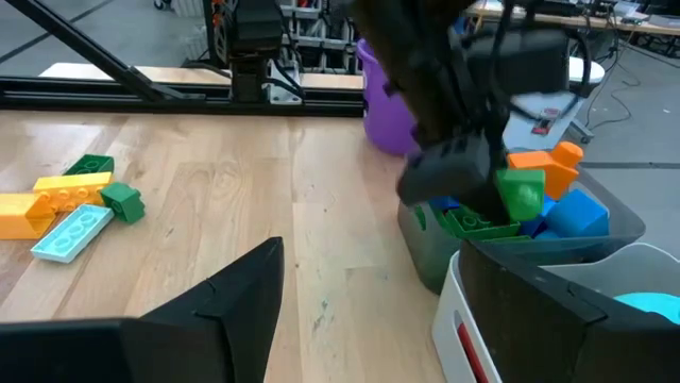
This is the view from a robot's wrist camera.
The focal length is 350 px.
**Report the distance the yellow brick located at (x=67, y=192) lies ahead of the fingertips along the gripper's heading. Report lengths in centimetres.**
Along where the gripper points, the separation between its tips and the yellow brick located at (x=67, y=192) is 21.5 cm.

**Relative to the gripper, how far over to the left or right is the yellow brick located at (x=67, y=192) in centimetres?**
The left/right displacement of the yellow brick located at (x=67, y=192) relative to the tool tip is 27.7 cm left.

**Compute the lateral displacement of the blue brick located at (x=67, y=239) from the center of the fingertips. Report lengths in centimetres.**
The left/right displacement of the blue brick located at (x=67, y=239) relative to the tool tip is 25.8 cm left.

**Along the approach axis only, how far from the fingertips to the blue brick located at (x=67, y=239) in centimetres?**
Looking down the gripper's axis, the fingertips are behind the blue brick located at (x=67, y=239) by 17.8 cm.

**How far away is the green brick located at (x=121, y=197) from the hand's fingertips in centimetres?**
The straight-line distance between the gripper tips and the green brick located at (x=121, y=197) is 31.8 cm.

